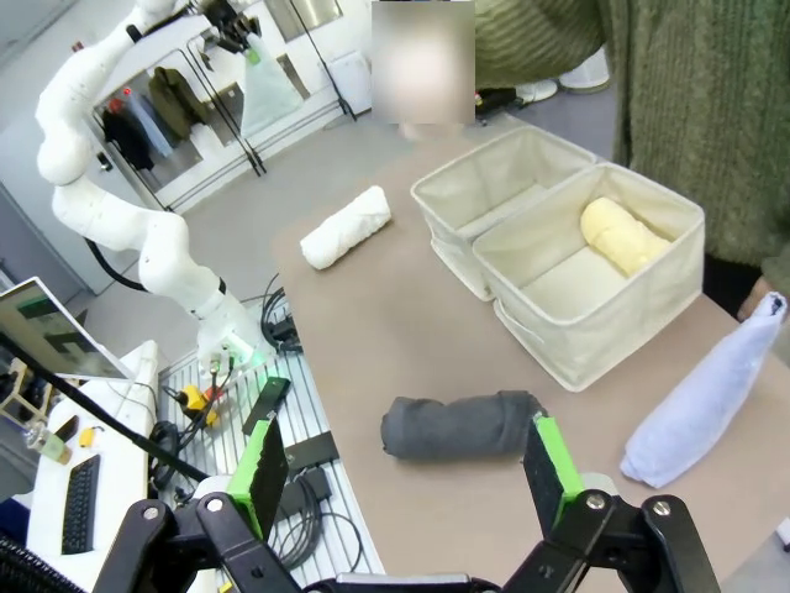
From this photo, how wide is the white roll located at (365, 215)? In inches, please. Maybe 3.2 in.
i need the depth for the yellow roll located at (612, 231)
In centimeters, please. Roughly 62.6 cm from the viewpoint.
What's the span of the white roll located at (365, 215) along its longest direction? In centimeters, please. Somewhere around 21.3 cm.
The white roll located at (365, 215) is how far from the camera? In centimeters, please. 94.8 cm.
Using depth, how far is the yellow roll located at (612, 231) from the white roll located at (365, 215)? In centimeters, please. About 51.7 cm.
